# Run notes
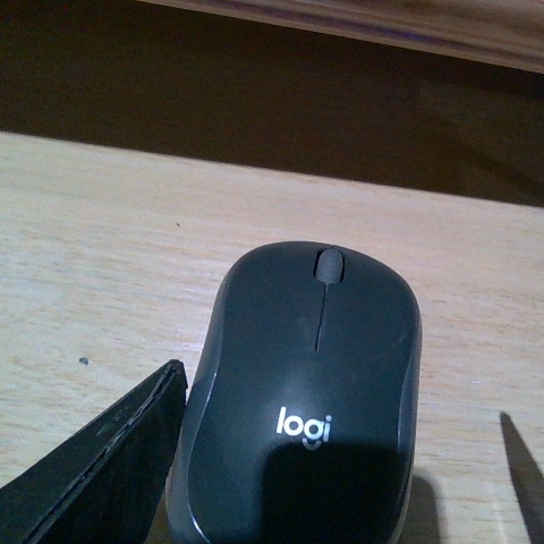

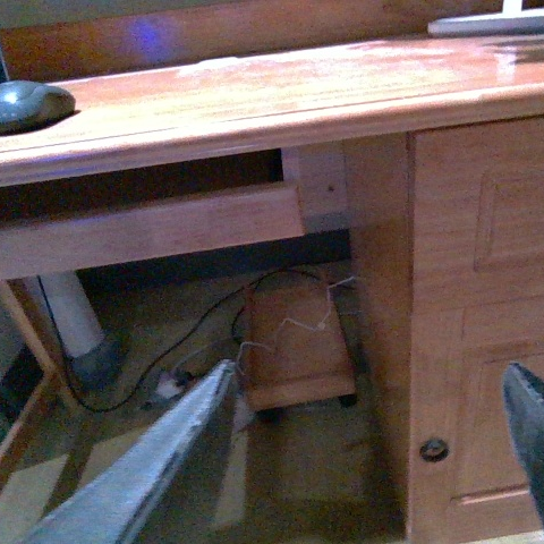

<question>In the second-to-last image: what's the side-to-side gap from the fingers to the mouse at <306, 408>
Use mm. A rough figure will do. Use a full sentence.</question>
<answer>I need to move sideways to line up with the mouse at <306, 408>, and the move is 12 mm to the left.</answer>
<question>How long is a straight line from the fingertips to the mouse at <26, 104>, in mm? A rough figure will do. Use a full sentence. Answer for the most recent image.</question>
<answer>From the fingertips, the distance to the mouse at <26, 104> comes to 435 mm.</answer>
